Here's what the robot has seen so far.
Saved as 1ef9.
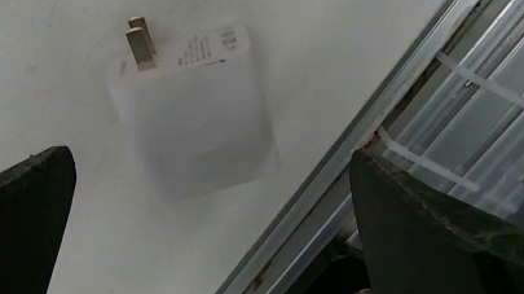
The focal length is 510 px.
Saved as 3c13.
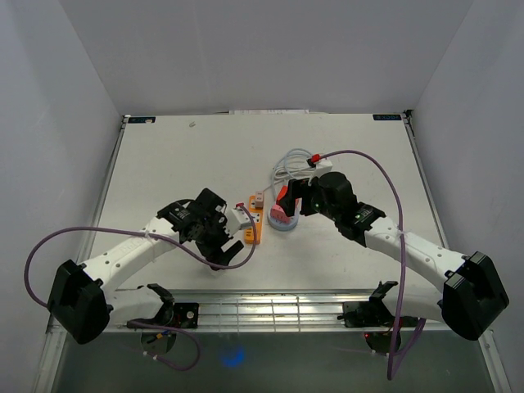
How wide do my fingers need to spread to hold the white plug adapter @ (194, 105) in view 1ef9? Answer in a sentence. For the white plug adapter @ (194, 105) in view 1ef9, the width is 5.2 centimeters.
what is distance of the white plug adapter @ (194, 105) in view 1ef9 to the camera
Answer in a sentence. The z-distance from the camera to the white plug adapter @ (194, 105) in view 1ef9 is 18.4 centimeters.
